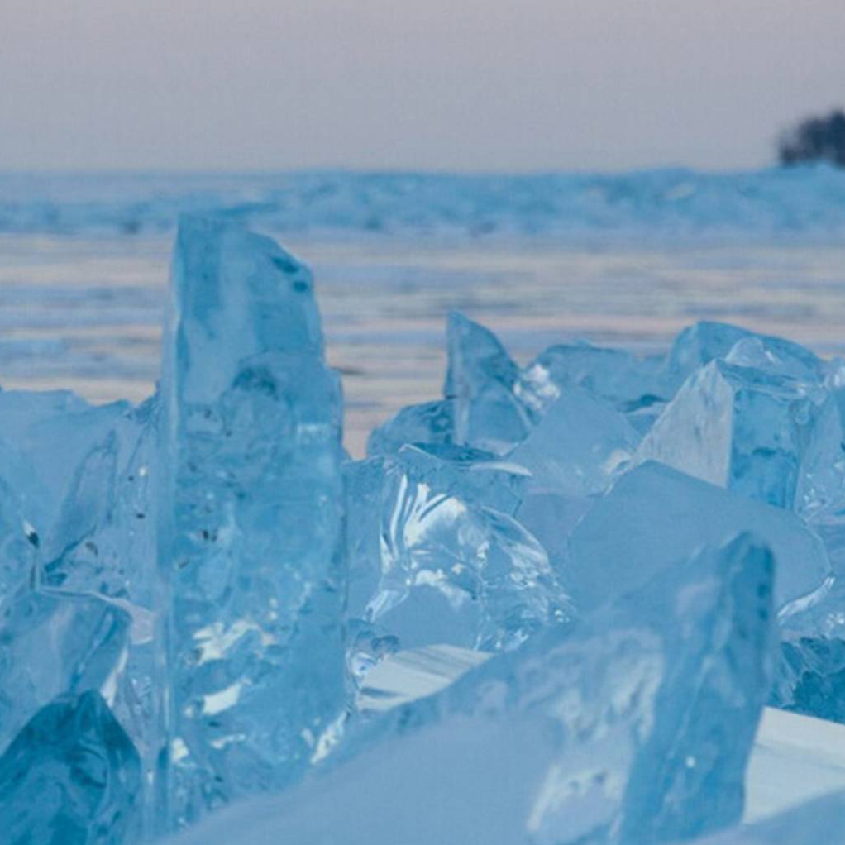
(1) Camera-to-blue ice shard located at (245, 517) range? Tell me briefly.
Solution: Approximately 10.8 ft.
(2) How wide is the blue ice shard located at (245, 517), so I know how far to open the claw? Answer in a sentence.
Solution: My estimate is 0.7 ft.
